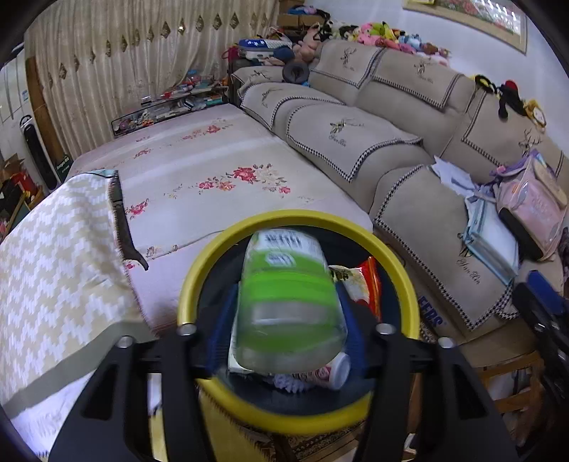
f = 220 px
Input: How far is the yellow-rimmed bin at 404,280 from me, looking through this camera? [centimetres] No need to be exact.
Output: Depth: 20cm.
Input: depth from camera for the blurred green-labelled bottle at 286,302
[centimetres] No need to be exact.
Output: It's 8cm away.
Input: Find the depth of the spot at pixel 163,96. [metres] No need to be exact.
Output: About 1.72m.
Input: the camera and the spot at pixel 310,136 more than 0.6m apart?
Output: Yes
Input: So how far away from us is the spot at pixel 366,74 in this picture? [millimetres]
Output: I'd estimate 1174mm.
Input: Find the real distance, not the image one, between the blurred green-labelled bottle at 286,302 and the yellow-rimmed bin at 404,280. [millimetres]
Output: Straight line: 177mm.
